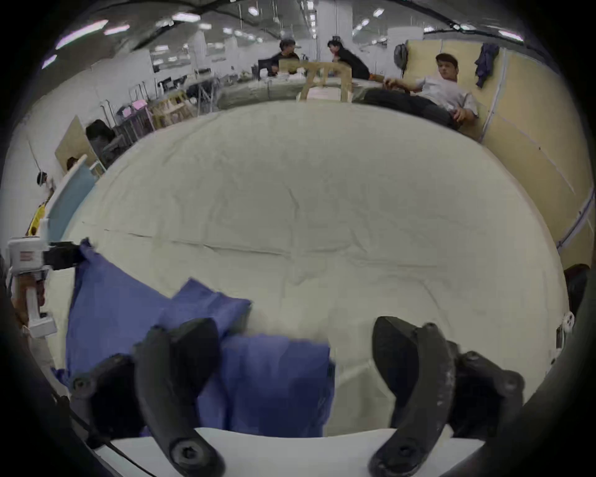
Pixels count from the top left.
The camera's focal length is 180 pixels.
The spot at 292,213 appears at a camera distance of 21.8 cm.
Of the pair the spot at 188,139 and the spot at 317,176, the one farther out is the spot at 188,139.
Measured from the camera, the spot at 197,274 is 17.4 cm away.
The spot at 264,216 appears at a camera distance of 21.7 cm.
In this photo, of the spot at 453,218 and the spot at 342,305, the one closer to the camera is the spot at 342,305.
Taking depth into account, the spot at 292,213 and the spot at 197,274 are 13.5 cm apart.
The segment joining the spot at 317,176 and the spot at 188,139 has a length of 47.2 cm.
